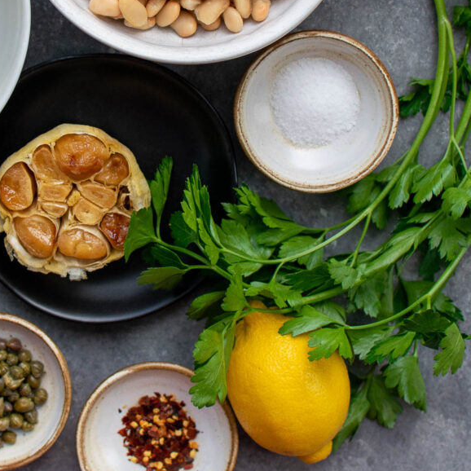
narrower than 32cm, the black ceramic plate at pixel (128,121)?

yep

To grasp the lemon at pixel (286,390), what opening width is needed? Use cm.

roughly 5.5cm

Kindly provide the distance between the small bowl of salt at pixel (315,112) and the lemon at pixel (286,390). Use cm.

roughly 13.2cm

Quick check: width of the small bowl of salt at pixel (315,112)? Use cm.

roughly 8.0cm

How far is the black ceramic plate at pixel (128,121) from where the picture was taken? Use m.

roughly 0.515m

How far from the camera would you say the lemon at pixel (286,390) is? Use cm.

roughly 47.1cm

